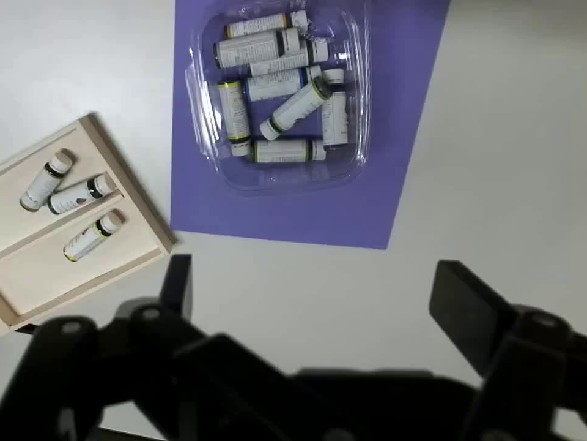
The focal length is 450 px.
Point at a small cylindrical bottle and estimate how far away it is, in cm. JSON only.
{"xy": [268, 45], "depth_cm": 42.0}
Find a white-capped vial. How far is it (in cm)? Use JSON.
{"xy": [80, 245], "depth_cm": 53.5}
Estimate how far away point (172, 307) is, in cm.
12.4
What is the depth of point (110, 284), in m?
0.558
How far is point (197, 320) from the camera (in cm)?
60.0
